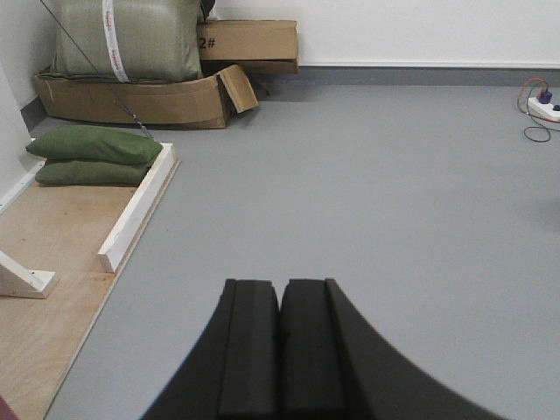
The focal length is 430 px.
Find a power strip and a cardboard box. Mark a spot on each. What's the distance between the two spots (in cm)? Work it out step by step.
Power strip: at (543, 109), depth ≈ 217.0 cm
Cardboard box: at (261, 45), depth ≈ 215.8 cm
Offset in the image plane ≈ 143.8 cm
Depth offset = 217.0 - 215.8 = 1.2 cm
Total distance = √(offset in the image plane² + depth offset²) = √(143.8² + 1.2²) = 143.8 cm
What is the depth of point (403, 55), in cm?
241.7
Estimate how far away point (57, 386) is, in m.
1.068
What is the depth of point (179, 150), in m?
1.988
